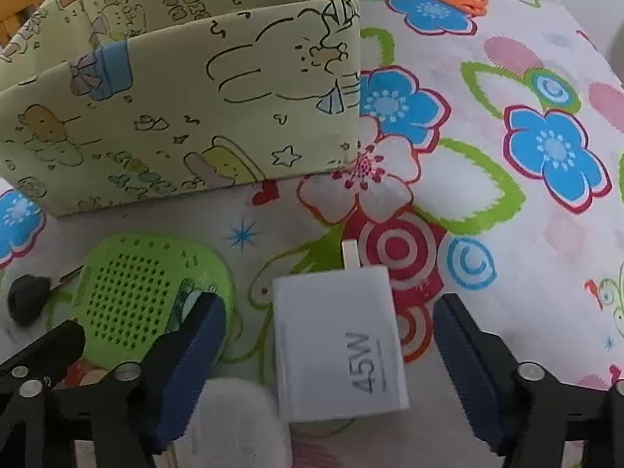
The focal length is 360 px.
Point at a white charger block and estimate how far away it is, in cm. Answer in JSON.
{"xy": [339, 353], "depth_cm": 11.9}
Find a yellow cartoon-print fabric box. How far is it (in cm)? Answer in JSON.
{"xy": [200, 63], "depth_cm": 11.3}
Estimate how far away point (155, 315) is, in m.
0.144
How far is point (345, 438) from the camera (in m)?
0.123
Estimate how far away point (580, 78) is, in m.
0.232
